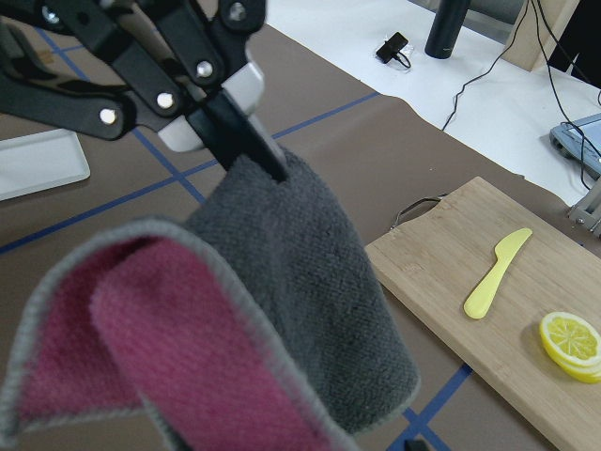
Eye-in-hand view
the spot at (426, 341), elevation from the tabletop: 0.0 centimeters.
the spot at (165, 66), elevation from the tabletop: 29.7 centimeters.
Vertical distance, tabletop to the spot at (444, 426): 0.0 centimeters.
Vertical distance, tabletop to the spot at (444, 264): 1.6 centimeters.
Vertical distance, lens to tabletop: 38.3 centimeters.
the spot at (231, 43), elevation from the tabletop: 30.8 centimeters.
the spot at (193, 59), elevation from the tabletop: 30.3 centimeters.
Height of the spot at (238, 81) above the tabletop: 29.6 centimeters.
